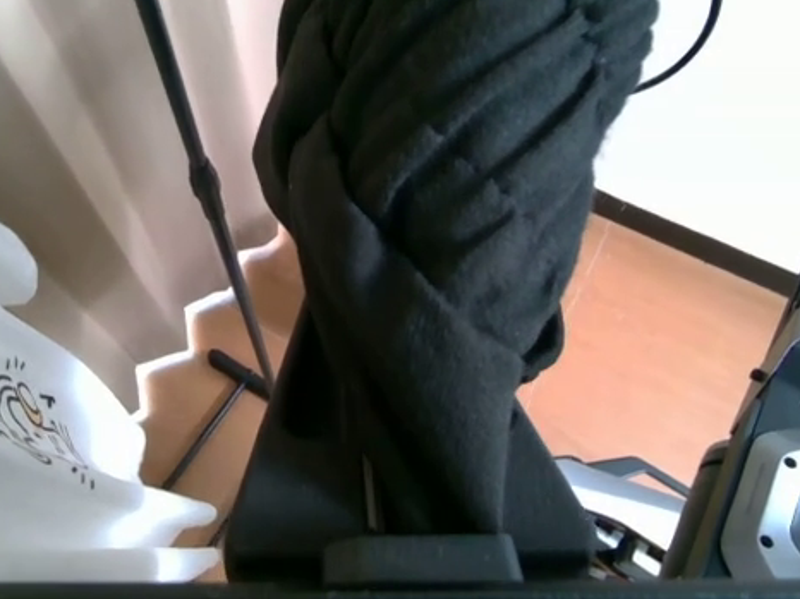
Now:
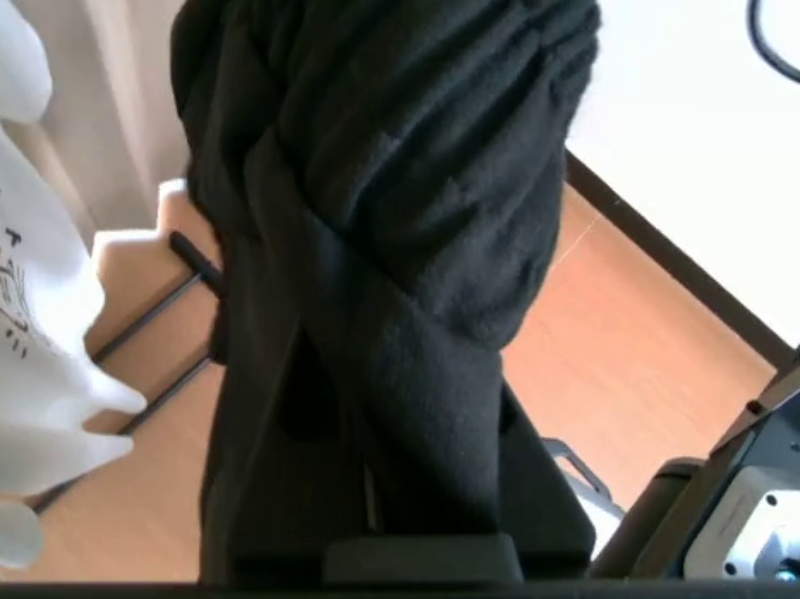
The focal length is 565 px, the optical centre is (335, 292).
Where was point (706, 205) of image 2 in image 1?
[707, 186]
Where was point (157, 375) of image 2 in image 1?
[226, 488]
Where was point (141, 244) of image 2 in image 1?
[180, 366]
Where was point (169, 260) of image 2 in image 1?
[211, 376]
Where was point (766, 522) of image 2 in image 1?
[791, 486]
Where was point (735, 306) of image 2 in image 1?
[778, 274]
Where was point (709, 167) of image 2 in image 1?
[696, 151]
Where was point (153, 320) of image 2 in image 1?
[209, 436]
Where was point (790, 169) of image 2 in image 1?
[773, 131]
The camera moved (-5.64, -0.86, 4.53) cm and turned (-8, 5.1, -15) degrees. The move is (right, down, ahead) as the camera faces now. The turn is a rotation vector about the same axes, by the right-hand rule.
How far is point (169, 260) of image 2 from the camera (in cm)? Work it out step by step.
Same point in image 1: (211, 376)
Lens distortion: small
Without the rotation = (211, 376) rotated by (8, -5.1, 15) degrees = (151, 256)
Parallax in x = 151 - 169 = -18 px
Pixels from centre = 151 - 335 = -184 px
Depth = (focal length * move right - pixels from centre * move ahead) / parallax = (565 * (-5.64) - (-184) * 4.53) / (-18) = (-3186.6 - (-833.52)) / (-18) = -2353.08 / (-18) = 130.7 cm
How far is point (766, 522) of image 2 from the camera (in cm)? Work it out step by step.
Same point in image 1: (791, 486)
Lens distortion: small
Without the rotation = (791, 486) rotated by (8, -5.1, 15) degrees = (647, 486)
Parallax in x = 647 - 766 = -119 px
Pixels from centre = 647 - 335 = 312 px
Depth = (focal length * move right - pixels from centre * move ahead) / parallax = (565 * (-5.64) - 312 * 4.53) / (-119) = (-3186.6 - 1413.36) / (-119) = -4599.96 / (-119) = 38.7 cm
